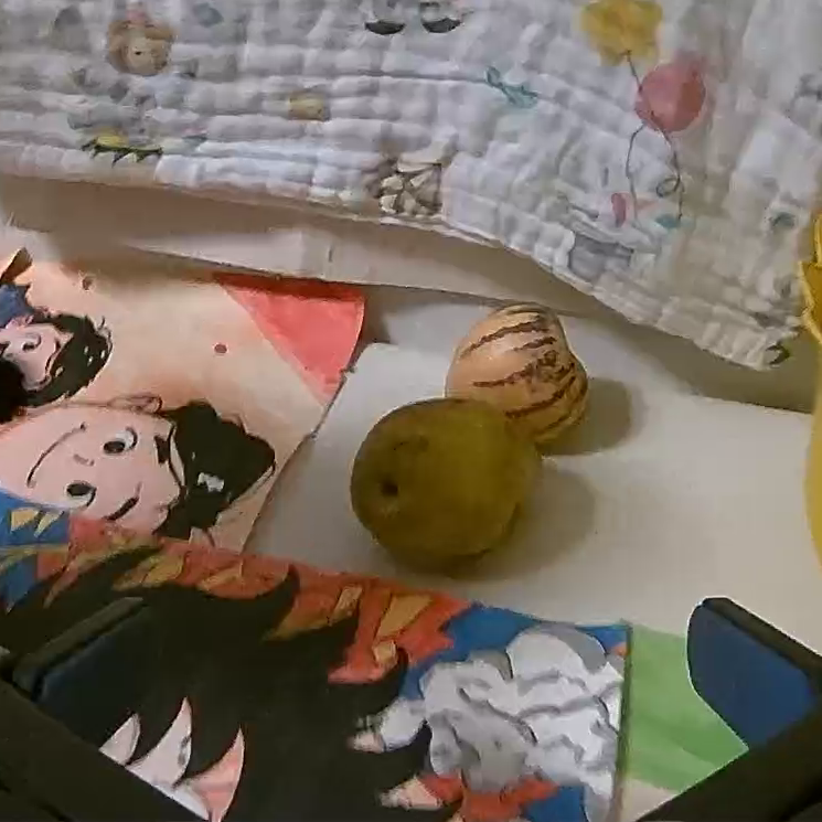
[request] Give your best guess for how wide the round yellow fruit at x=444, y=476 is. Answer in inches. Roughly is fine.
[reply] Roughly 2 in
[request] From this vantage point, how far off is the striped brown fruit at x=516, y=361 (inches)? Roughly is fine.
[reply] Roughly 12 in
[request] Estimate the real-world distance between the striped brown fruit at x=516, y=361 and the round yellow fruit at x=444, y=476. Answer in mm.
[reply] Roughly 72 mm
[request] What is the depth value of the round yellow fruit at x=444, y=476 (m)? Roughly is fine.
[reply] Roughly 0.24 m
